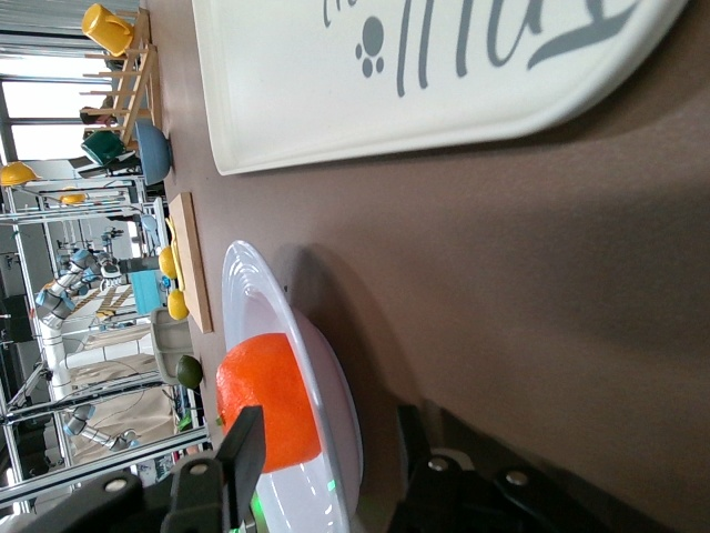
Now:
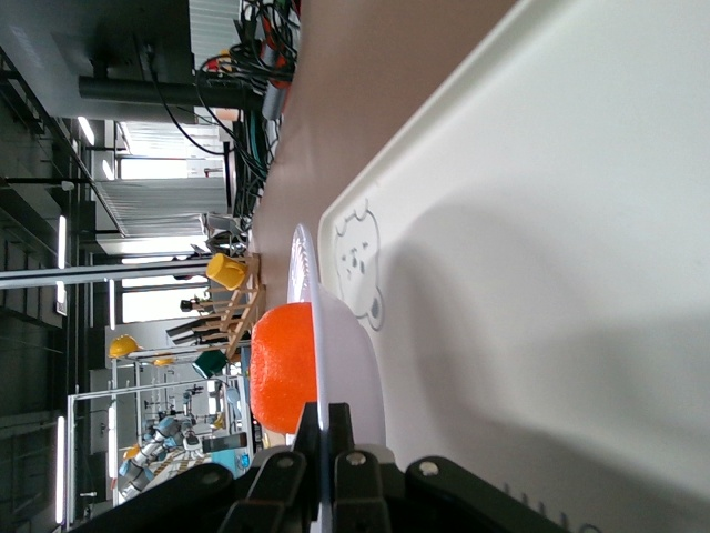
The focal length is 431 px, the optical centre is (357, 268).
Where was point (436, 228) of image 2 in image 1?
out of view
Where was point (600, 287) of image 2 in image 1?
out of view
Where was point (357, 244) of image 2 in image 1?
out of view
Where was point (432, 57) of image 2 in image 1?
out of view
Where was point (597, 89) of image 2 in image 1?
out of view
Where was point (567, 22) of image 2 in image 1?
out of view
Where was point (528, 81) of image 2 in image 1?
out of view
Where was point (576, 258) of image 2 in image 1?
out of view
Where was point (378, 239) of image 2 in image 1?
out of view
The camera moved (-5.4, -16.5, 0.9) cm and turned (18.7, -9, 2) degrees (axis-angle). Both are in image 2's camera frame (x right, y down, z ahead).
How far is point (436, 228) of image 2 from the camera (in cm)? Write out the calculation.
Match in image 1: out of view, so can't triangulate
Estimated depth ≈ 23.1 cm
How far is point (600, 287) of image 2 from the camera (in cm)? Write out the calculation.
Match in image 1: out of view, so can't triangulate
Estimated depth ≈ 13.6 cm
